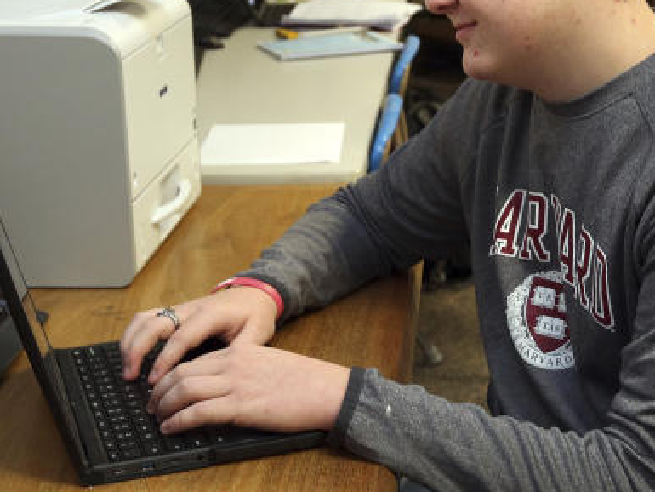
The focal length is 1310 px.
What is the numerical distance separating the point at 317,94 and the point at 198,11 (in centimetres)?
83

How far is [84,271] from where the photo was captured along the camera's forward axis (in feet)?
5.05

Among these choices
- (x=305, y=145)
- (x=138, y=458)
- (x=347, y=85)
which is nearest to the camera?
(x=138, y=458)

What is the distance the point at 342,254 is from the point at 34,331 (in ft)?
1.41

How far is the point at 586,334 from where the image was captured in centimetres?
119

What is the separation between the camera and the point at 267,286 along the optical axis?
1.37 metres

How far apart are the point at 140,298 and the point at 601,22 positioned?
63 cm

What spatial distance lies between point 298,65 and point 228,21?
1.72 feet

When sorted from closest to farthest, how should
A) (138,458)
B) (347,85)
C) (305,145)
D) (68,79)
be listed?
(138,458)
(68,79)
(305,145)
(347,85)

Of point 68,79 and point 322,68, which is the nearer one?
point 68,79

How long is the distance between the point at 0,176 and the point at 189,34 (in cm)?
37

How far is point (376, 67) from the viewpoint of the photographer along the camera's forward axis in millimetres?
2718

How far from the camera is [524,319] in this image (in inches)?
49.7

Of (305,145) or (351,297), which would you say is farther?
(305,145)

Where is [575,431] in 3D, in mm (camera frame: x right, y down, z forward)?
(229, 171, 1192)

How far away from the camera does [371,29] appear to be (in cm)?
311

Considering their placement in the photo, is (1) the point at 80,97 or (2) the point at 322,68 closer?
(1) the point at 80,97

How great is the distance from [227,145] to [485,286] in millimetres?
861

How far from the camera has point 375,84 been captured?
2.55 metres

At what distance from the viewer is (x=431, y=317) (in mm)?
3393

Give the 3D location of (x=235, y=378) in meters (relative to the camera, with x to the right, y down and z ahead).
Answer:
(-0.08, 0.11, 1.13)

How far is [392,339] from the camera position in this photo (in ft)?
4.48

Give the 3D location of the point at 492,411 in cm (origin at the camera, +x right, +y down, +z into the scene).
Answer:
(18, 18, 141)
